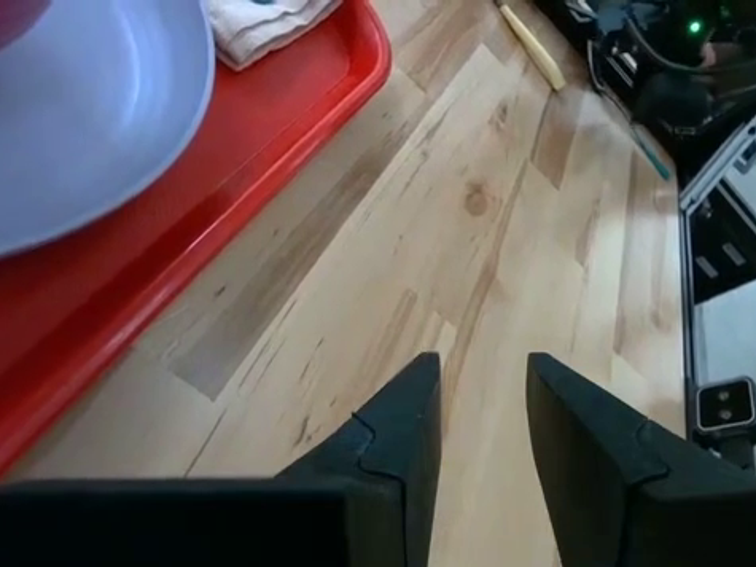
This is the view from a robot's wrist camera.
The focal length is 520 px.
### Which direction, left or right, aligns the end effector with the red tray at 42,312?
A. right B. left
B. left

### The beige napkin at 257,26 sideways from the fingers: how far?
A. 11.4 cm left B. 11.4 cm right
A. 11.4 cm left

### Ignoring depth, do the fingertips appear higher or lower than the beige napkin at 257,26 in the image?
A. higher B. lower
B. lower

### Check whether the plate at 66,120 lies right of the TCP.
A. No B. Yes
A. No

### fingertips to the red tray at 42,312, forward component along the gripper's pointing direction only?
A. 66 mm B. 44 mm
A. 66 mm

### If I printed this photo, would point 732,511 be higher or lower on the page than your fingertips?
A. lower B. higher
A. lower

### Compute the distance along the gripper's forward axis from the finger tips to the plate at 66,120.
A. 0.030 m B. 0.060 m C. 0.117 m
C. 0.117 m

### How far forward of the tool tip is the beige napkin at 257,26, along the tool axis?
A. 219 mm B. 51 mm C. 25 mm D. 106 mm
A. 219 mm

